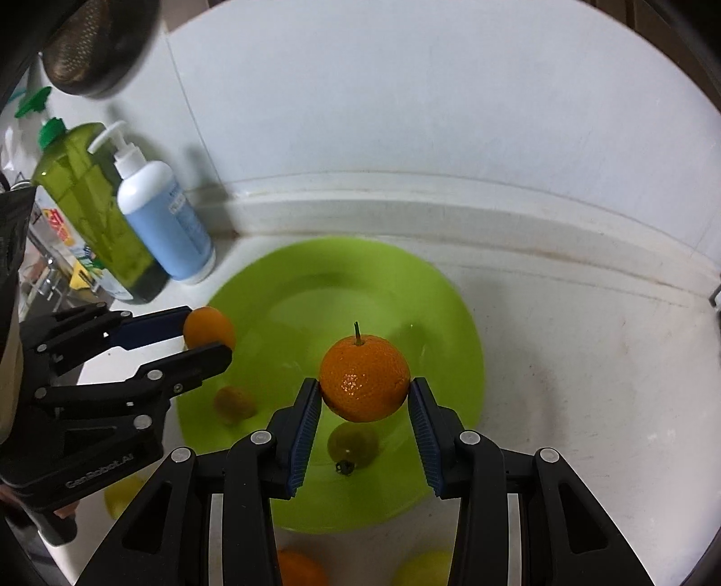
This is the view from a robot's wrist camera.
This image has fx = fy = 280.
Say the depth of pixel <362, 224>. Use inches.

10.0 inches

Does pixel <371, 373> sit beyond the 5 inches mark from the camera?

Nope

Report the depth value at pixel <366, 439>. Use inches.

5.4 inches

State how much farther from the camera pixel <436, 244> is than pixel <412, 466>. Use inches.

4.4 inches

